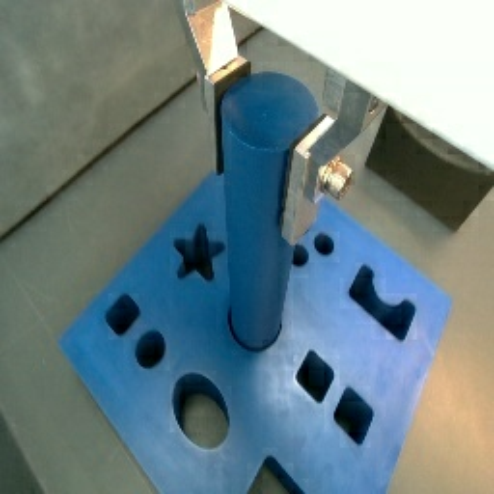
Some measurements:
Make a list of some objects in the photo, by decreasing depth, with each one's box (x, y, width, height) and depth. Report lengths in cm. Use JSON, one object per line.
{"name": "dark grey block", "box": [367, 108, 127, 122], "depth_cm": 32.6}
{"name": "blue board with holes", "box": [60, 176, 390, 318], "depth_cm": 21.2}

